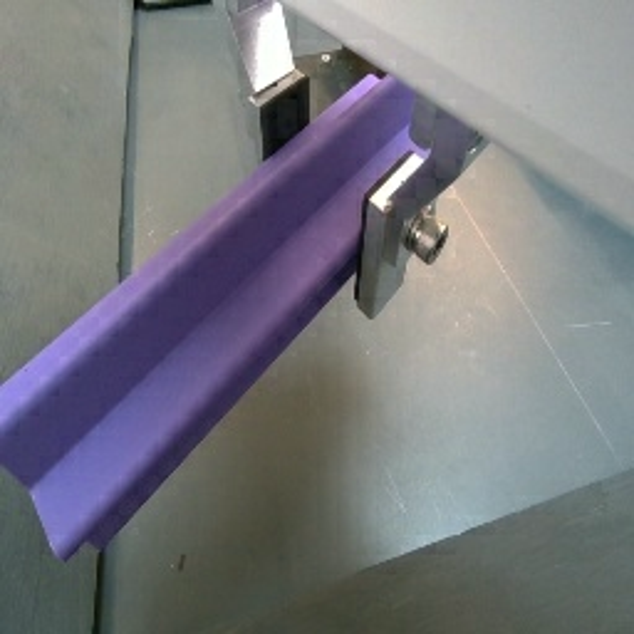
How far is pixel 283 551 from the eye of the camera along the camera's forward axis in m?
0.176

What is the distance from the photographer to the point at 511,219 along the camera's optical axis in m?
0.286

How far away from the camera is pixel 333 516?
0.183 m

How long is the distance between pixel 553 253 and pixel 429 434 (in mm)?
148

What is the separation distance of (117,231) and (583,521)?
0.288m

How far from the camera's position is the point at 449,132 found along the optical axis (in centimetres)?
10.9

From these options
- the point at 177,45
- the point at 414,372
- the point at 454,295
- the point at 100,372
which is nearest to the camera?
the point at 100,372

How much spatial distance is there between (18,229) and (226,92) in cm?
22.7

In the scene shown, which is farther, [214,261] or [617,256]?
[617,256]

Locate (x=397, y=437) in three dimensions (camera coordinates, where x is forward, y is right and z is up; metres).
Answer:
(0.203, 0.046, -0.047)

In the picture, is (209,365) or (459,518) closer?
(209,365)

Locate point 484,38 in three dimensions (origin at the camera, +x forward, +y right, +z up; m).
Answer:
(0.061, 0.028, 0.033)

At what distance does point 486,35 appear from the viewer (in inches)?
2.40

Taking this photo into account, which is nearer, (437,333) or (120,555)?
(120,555)

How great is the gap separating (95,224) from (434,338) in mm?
225

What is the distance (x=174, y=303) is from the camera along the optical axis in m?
0.114

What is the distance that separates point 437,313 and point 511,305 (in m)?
0.049

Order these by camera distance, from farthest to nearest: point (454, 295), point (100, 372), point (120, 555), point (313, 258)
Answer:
point (454, 295), point (120, 555), point (313, 258), point (100, 372)

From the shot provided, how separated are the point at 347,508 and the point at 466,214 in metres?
0.192

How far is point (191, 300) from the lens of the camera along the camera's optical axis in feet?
0.384

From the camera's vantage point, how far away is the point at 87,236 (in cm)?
24.4

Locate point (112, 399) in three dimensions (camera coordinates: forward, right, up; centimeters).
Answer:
(10.9, -5.6, -1.8)

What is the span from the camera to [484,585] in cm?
13.9
